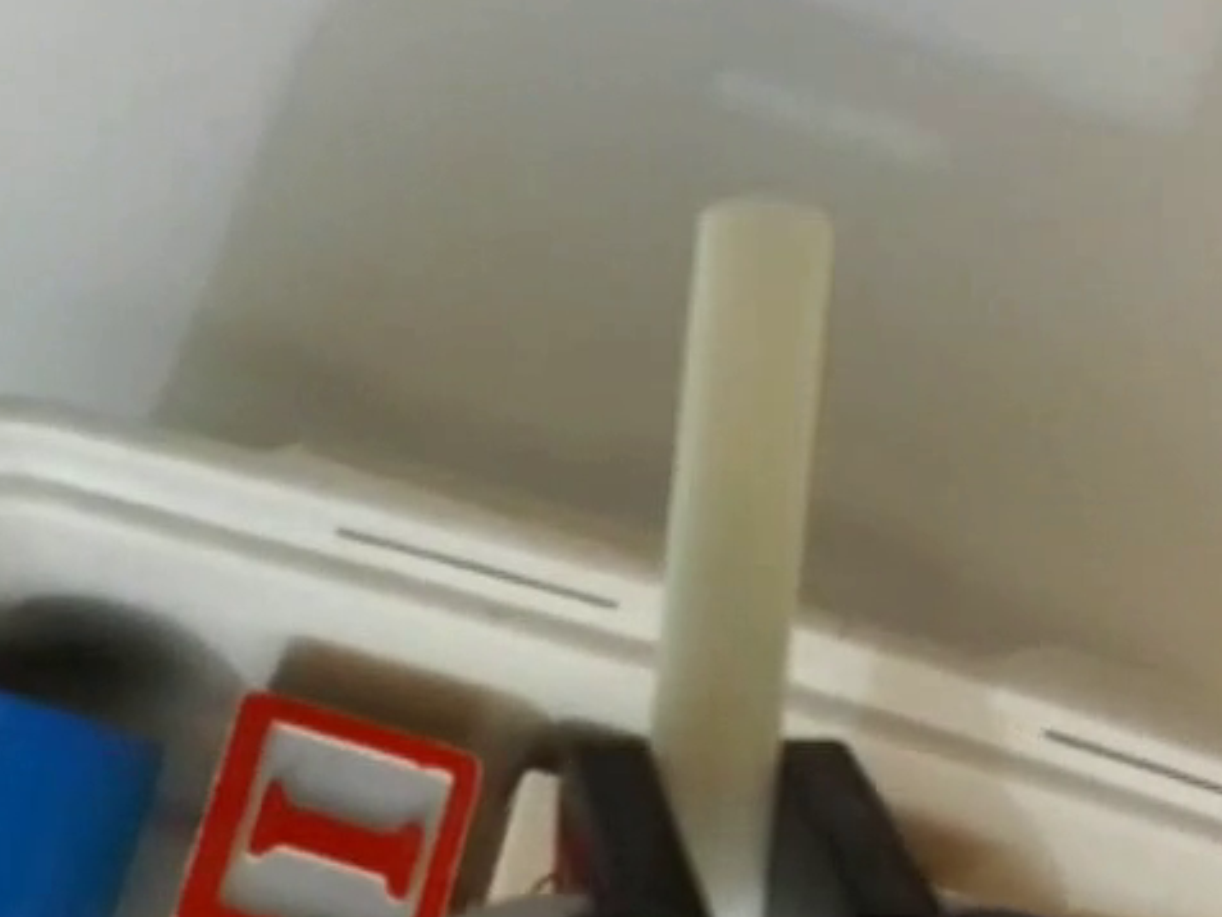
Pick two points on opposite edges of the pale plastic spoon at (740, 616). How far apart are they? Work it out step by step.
Physical span ~ 1.2 cm
Edges: (660, 609), (792, 621)
Span in pixels = sqrt((792 - 660)**2 + (621 - 609)**2) = 133 px
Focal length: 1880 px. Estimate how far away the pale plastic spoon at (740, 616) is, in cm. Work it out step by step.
Depth = focal length * physical span / span in pixels = 1880 * 1.2 / 133 = 17.0 cm
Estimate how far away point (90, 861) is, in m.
0.23
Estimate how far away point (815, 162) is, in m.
0.27
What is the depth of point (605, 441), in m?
0.26
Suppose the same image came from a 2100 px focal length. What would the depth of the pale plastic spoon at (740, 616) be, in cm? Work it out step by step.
Depth = focal length * physical span / span in pixels = 2100 * 1.2 / 133 = 18.9 cm
